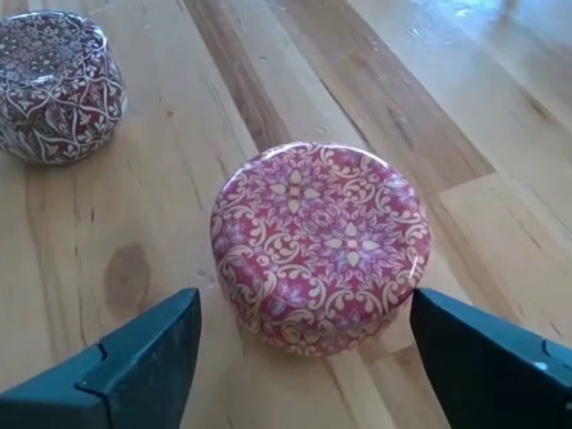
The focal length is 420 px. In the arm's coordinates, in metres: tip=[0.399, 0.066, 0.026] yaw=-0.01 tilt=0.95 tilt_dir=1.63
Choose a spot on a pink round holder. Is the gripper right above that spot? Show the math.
Pink round holder: at (322, 226)
Where the gripper would land: (315, 303)
Error right in the image ≈ 0.003 m
Error up in the image ≈ 0.020 m
Image right, in the arm's axes = (cos(yaw), sin(yaw)) = (cos(-0.01), sin(-0.01)) = (1.000, -0.010)
Image up, in the arm's axes = (-sin(yaw), cos(yaw)) = (0.010, 1.000)
Move = error right * image right + error up * image up = 0.003 * (1.000, -0.010) + 0.020 * (0.010, 1.000) = (0.003, 0.020) m
New position = tip + move = (0.399, 0.066) + (0.003, 0.020) = (0.402, 0.086) m
Distance to move = sqrt(0.003^2 + 0.020^2) = 0.02022 m
Lined up (within 0.02 m)? 0.02022 >= 0.02, so no
